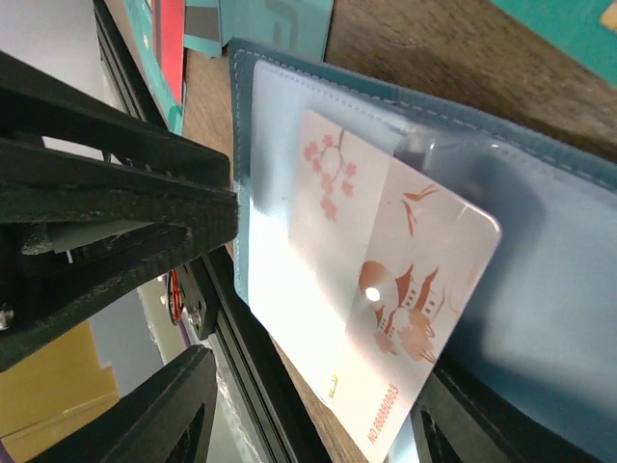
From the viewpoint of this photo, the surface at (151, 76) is 27.1 centimetres away.
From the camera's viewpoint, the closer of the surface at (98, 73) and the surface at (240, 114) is the surface at (240, 114).
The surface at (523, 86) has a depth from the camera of 6.3 centimetres.
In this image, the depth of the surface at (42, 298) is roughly 10.4 centimetres.
